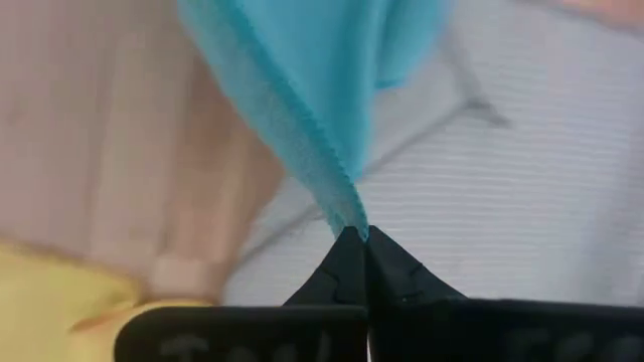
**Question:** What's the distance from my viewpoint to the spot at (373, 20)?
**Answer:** 20.9 centimeters.

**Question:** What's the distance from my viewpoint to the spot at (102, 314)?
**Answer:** 22.5 centimeters.

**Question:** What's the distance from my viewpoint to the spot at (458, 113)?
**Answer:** 24.7 centimeters.

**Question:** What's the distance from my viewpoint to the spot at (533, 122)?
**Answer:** 26.3 centimeters.

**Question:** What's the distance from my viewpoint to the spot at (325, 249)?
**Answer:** 25.2 centimeters.

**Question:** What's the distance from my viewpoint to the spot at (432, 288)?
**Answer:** 6.5 centimeters.

